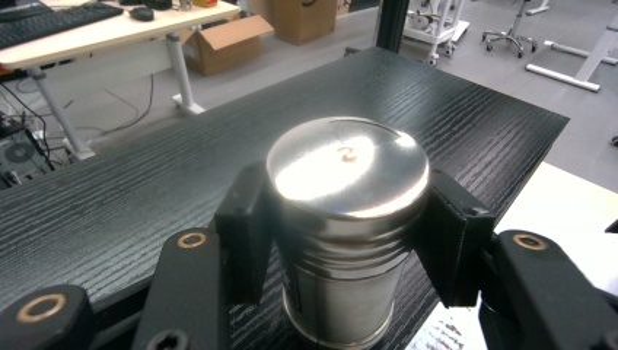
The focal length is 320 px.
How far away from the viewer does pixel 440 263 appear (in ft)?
0.26

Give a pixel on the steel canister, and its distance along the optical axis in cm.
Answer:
[346, 219], 5.8 cm

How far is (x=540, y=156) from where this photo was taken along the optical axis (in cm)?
21.6

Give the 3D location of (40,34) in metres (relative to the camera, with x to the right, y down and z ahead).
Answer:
(-0.819, -0.429, 0.955)

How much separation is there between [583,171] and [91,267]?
2115mm

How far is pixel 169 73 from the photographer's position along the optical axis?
2.21 metres

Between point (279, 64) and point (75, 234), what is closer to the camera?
point (75, 234)

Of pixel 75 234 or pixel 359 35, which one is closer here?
pixel 75 234

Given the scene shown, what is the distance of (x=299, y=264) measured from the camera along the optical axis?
0.07 meters

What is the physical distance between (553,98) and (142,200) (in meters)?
2.75

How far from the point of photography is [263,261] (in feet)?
0.27

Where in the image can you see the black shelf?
(147, 181)

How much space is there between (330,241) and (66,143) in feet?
6.19

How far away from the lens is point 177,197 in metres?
0.17

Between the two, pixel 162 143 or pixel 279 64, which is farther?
pixel 279 64

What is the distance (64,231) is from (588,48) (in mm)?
3965

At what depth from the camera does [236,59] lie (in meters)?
2.34

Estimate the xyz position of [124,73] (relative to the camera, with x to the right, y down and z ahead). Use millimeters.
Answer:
(-896, -493, 1522)

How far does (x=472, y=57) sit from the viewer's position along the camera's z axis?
263.5 cm
